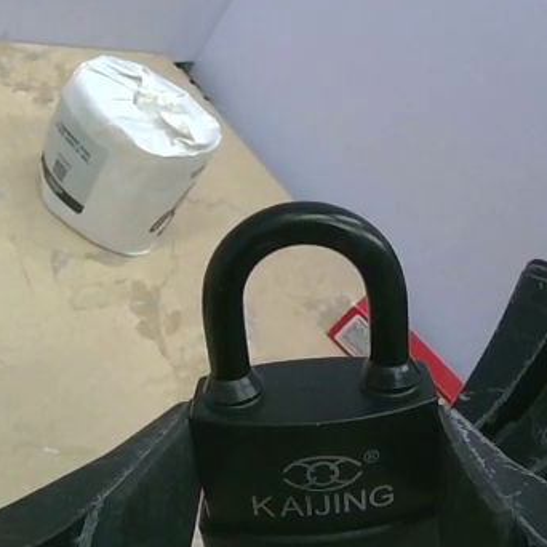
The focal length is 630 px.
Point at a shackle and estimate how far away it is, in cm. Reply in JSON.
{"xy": [287, 224], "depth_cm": 12.6}
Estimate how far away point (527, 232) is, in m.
0.68
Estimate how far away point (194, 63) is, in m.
0.82
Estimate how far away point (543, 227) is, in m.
0.67
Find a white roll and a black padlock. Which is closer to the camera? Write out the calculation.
White roll: pixel (130, 141), depth ≈ 43.6 cm
Black padlock: pixel (319, 448), depth ≈ 12.7 cm
Compare the depths: 12.7 < 43.6
Closer to the camera: black padlock
